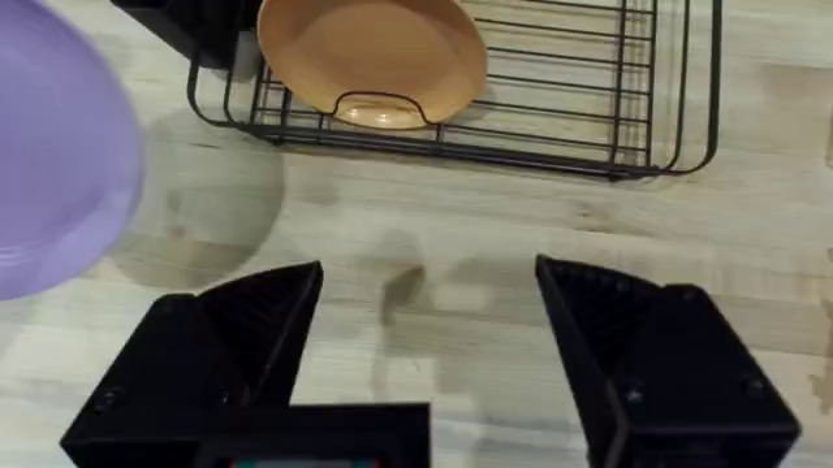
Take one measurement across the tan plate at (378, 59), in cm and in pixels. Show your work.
Real span ≈ 17.6 cm
Edges: (270, 64), (486, 64)
Span in pixels = 486 − 270 = 216 px
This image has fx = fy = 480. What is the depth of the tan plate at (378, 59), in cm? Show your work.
Depth = focal length × real span ÷ span in pixels = 480 × 17.6 ÷ 216 = 39.1 cm
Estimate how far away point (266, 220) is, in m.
0.450
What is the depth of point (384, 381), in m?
0.429
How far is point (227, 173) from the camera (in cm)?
45.7
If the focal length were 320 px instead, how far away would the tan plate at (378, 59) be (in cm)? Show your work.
Depth = focal length × real span ÷ span in pixels = 320 × 17.6 ÷ 216 = 26.1 cm
